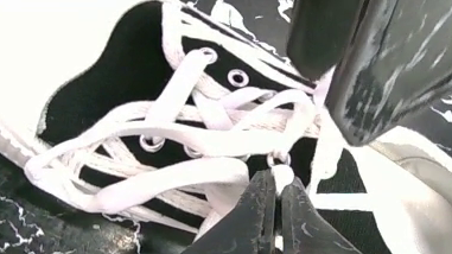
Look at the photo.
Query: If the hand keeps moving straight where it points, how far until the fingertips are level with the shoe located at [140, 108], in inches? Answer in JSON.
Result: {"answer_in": 1.1}
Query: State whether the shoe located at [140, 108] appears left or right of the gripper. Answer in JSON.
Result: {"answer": "left"}
